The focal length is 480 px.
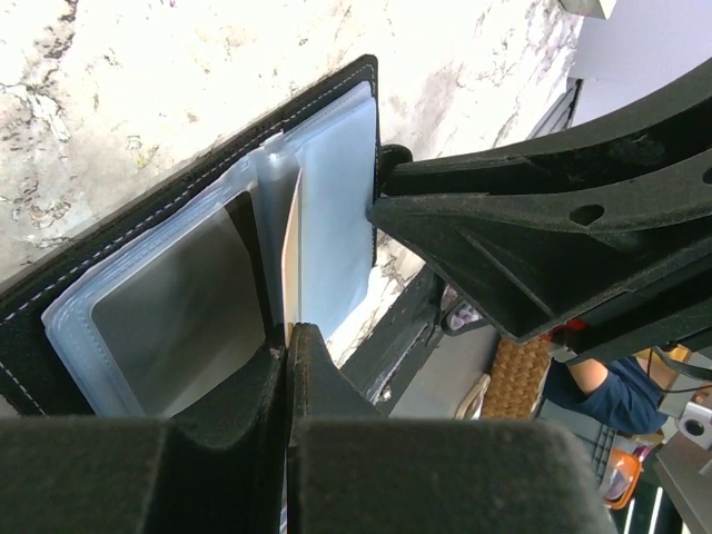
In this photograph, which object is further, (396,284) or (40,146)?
(396,284)

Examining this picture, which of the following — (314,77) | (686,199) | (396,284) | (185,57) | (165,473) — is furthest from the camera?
(396,284)

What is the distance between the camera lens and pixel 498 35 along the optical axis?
12.14 inches

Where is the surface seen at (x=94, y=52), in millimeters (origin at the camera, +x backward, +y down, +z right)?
(-91, -42, -52)

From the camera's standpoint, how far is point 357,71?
0.170 metres

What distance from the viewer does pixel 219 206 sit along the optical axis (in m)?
0.129

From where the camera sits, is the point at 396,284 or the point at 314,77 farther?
the point at 396,284

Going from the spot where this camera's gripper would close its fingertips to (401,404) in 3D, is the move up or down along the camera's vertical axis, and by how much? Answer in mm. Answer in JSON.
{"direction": "down", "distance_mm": 96}

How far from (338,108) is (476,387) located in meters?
0.715

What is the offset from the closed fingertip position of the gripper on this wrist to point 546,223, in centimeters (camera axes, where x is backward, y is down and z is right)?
(-1.1, -3.4, 8.0)

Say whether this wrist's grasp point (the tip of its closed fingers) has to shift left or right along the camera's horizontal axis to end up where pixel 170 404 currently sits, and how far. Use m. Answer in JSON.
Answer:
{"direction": "left", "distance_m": 0.033}

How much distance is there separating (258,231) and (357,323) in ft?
0.431

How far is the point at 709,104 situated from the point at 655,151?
0.061 ft

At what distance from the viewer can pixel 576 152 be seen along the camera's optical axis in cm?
17.4

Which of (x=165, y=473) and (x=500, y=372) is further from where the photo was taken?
(x=500, y=372)

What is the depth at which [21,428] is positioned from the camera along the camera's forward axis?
31 mm

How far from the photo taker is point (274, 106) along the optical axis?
0.472 ft

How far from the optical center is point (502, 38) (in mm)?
317

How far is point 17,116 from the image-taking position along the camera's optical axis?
82 mm

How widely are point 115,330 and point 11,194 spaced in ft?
0.120

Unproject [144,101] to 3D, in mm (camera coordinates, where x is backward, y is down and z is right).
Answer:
(-104, -37, -48)

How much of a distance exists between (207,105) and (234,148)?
0.013m

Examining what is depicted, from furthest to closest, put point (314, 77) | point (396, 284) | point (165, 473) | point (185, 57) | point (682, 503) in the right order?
point (682, 503), point (396, 284), point (314, 77), point (185, 57), point (165, 473)

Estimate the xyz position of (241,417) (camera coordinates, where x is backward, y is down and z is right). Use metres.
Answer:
(-0.075, 0.024, -0.018)

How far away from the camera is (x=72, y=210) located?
0.321ft

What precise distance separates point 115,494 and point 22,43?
0.279ft

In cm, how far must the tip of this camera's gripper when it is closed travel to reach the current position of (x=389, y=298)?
15.6
